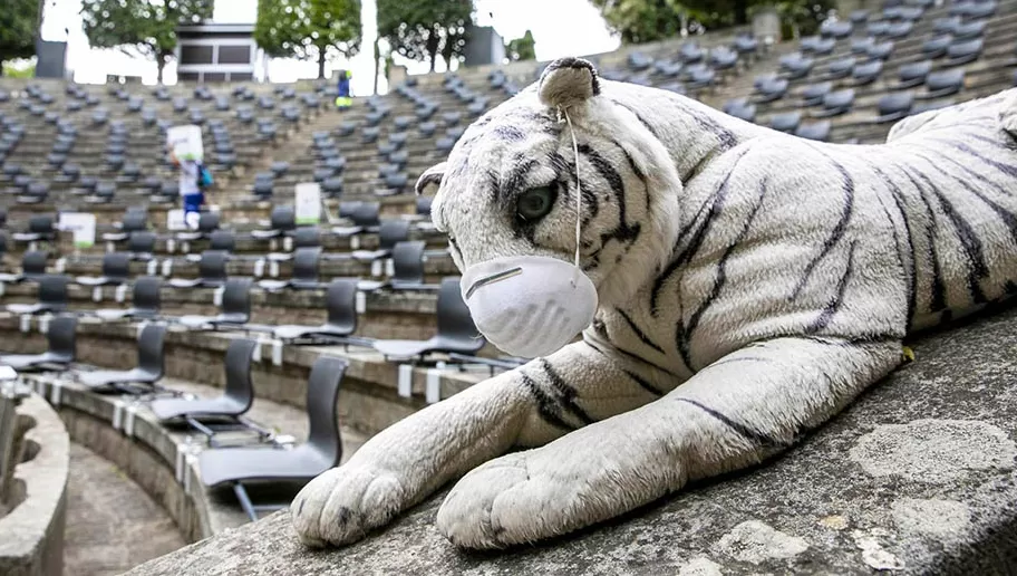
### Measure how far the point at (x=810, y=431) and the mask ear loop at (x=577, y=184) are from each other. Answer in inches.
12.5

### Give the depth of the point at (x=810, y=431) relative to the camera. Answer in inches.
40.3

### For this image, determine the depth of the mask ear loop at (x=577, y=184). Answer in inches.
39.2

### How far from the camera would you say the point at (x=767, y=335) is? Answer in inches.
40.7

### distance camera the point at (x=761, y=223)
Answer in inches.
42.0

### Based on this photo, what's the distance between the point at (x=761, y=223) and the point at (x=767, y=335)? Answer in inches.
4.4

